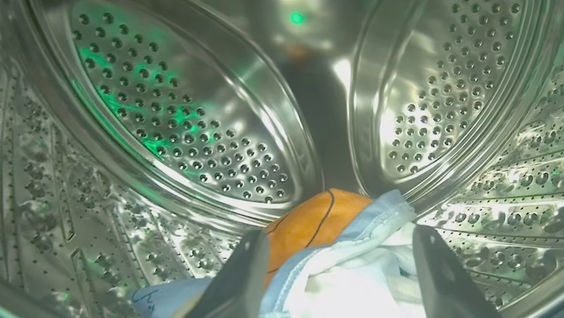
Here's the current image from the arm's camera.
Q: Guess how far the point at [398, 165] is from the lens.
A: Along the camera's viewing axis, the point at [398, 165] is 41.3 centimetres out.
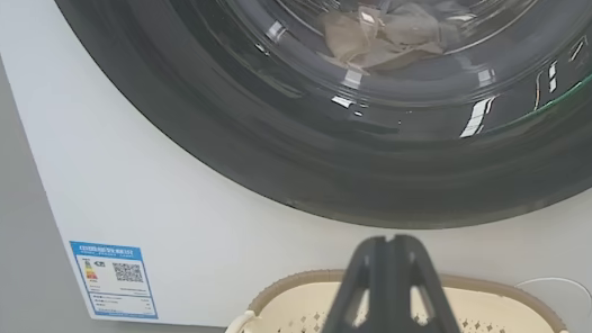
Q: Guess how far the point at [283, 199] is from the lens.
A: Along the camera's viewing axis, the point at [283, 199] is 46.1 centimetres out.
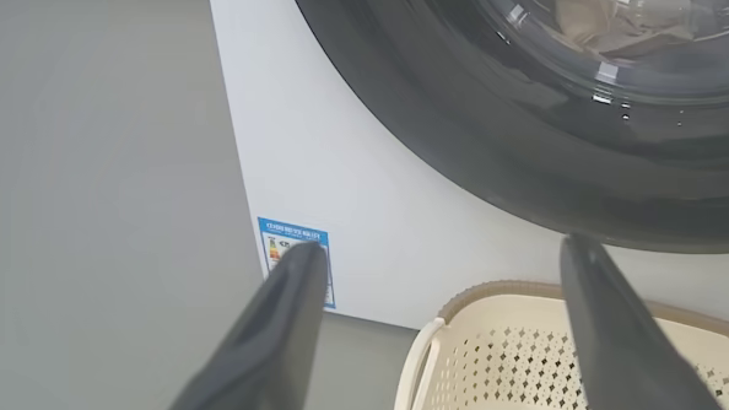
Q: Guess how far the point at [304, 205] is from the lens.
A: Along the camera's viewing axis, the point at [304, 205] is 54.4 centimetres out.
